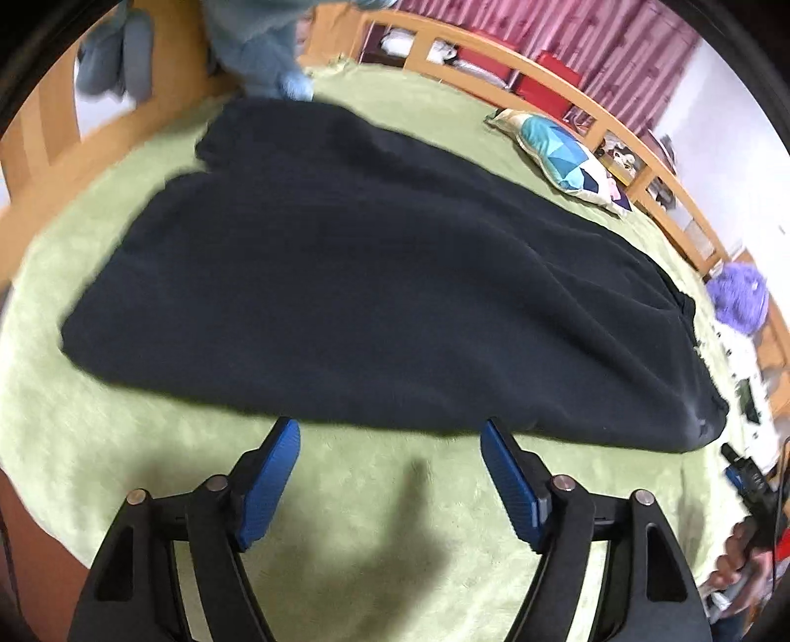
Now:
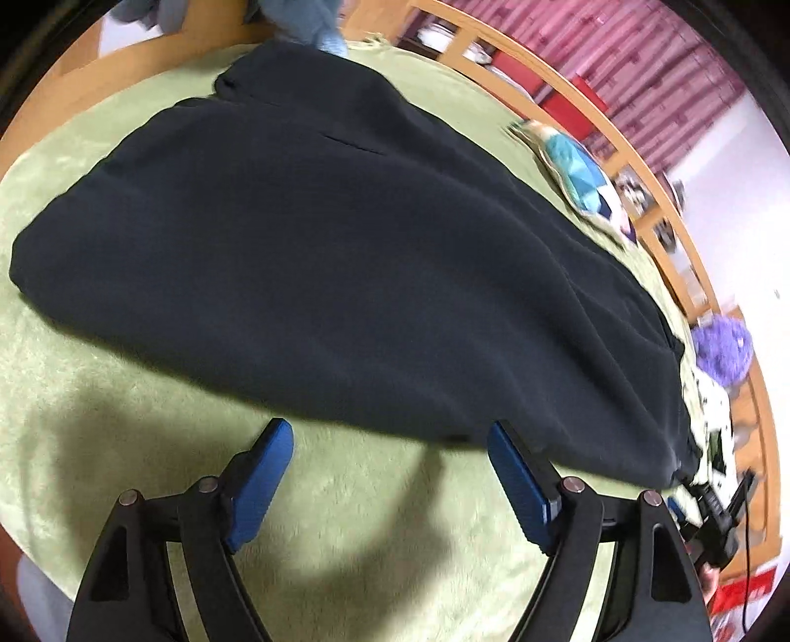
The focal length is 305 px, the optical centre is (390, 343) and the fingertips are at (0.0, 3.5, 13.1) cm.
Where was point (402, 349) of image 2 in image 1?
[396, 361]
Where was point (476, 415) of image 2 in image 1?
[471, 409]
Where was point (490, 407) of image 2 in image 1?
[484, 400]
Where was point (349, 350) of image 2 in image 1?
[350, 368]
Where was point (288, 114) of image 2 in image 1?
[270, 168]
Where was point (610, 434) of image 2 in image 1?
[617, 407]
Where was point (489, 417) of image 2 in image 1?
[483, 410]
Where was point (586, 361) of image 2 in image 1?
[580, 342]
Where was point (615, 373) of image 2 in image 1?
[615, 348]
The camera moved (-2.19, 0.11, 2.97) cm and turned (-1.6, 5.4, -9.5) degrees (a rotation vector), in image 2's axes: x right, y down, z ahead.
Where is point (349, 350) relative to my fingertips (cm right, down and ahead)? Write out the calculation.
Match in image 1: (350, 368)
Lens distortion: small
Corrected for the turn = (350, 368) rotated by (1.6, -5.4, 9.5) degrees = (318, 350)
Parallax in x = 318 − 349 = -31 px
Pixels from centre = 318 − 390 = -72 px
Depth = (focal length × move right − pixels from centre × move ahead) / parallax = (305 × (-2.19) − (-72) × 2.97) / (-31) = (-667.95 − (-213.84)) / (-31) = -454.11 / (-31) = 14.6 cm
Right of the camera = (x − centre x) × depth / focal length = (349 − 390) × 14.6 / 305 = -2.0 cm
Down from the camera = (y − centre y) × depth / focal length = (350 − 343) × 14.6 / 305 = 0.3 cm
From the fingertips = (right, down, depth) − fingertips = (-2.0, 0.3, 14.6) − (0.0, 3.5, 13.1) = (-2.0, -3.2, 1.5) cm
Between the fingers? no
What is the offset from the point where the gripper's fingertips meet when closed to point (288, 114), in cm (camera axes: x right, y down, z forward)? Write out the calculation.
Match in image 1: (270, 168)
Lens distortion: too large to triangulate
Depth by eye ≈ 20.1 cm
Right of the camera ≈ -9.0 cm
Down from the camera ≈ -20.2 cm
From the fingertips = (right, down, depth) − fingertips = (-9.0, -20.2, 20.1) − (0.0, 3.5, 13.1) = (-9.0, -23.7, 7.0) cm
Between the fingers? no
